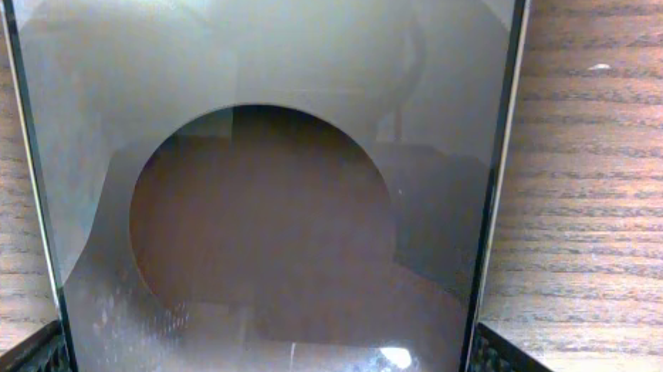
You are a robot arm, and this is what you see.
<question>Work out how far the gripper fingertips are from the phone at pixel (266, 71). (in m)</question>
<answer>approximately 0.057 metres</answer>
